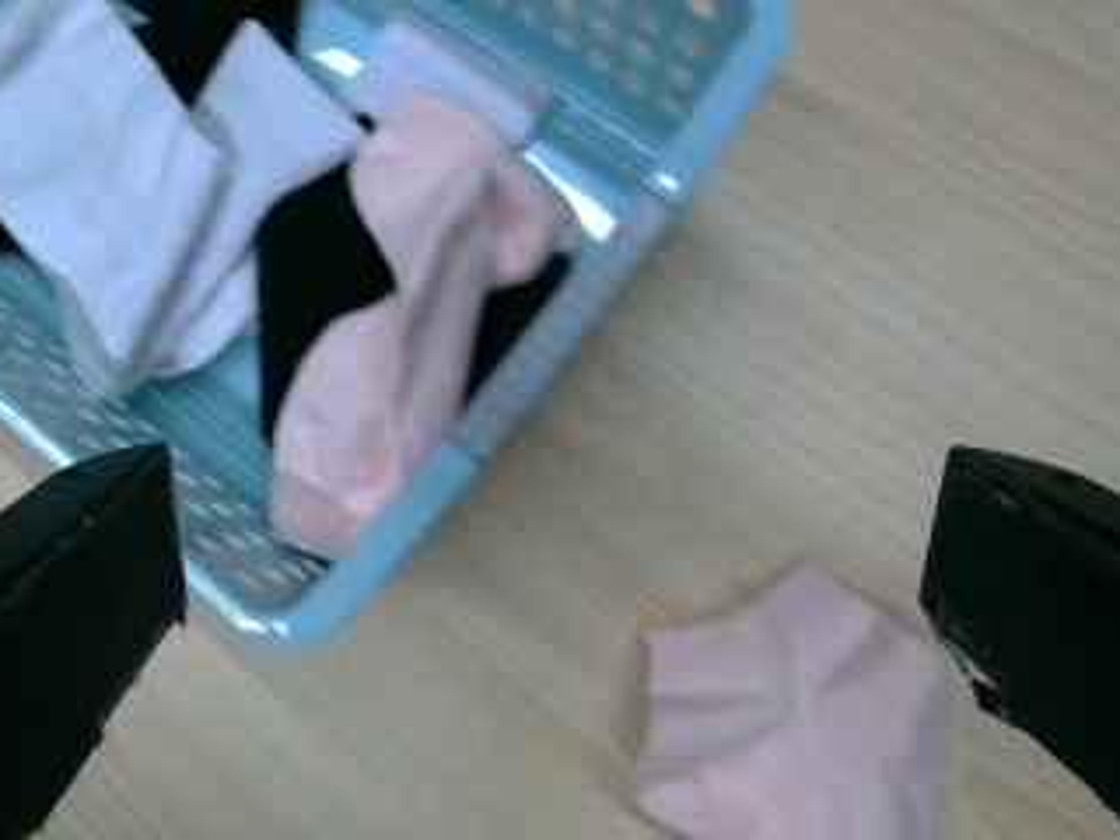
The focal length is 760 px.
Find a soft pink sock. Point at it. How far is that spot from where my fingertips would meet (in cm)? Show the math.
Where the fingertips would meet: pixel (541, 478), depth ≈ 11.2 cm
Soft pink sock: pixel (796, 754), depth ≈ 23.9 cm
Forward = object depth − fingertip depth = 23.9 − 11.2 = 12.7 cm
Right of the fingertips ≈ 9.1 cm
Down from the fingertips ≈ 9.7 cm
Distance = √(forward² + right² + down²) = √(12.7² + 9.1² + 9.7²) = 18.4 cm
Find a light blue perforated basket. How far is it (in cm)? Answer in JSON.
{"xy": [656, 68], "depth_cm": 24.2}
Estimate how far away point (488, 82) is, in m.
0.278
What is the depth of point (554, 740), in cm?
24.7
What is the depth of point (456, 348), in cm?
23.0
